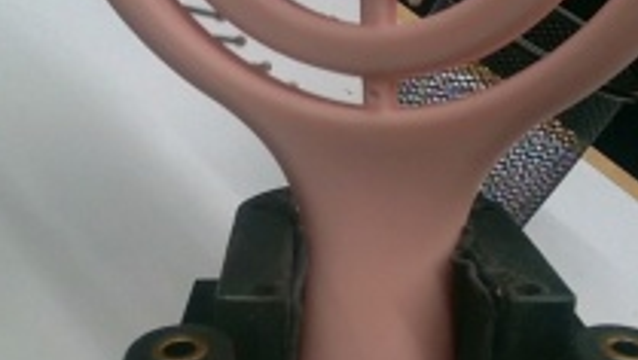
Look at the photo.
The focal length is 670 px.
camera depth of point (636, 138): 1.62 m
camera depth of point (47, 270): 0.19 m
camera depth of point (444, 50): 0.07 m
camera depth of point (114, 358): 0.18 m
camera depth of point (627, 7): 0.07 m
